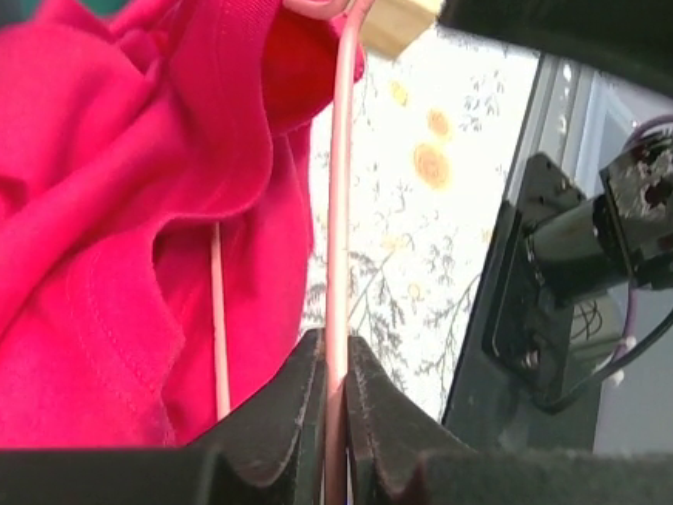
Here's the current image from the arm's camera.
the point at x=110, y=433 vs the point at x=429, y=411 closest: The point at x=110, y=433
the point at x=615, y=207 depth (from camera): 14.5 inches
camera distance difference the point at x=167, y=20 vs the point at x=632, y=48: 4.6 inches
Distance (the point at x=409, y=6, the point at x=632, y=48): 11.5 inches
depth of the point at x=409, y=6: 14.8 inches
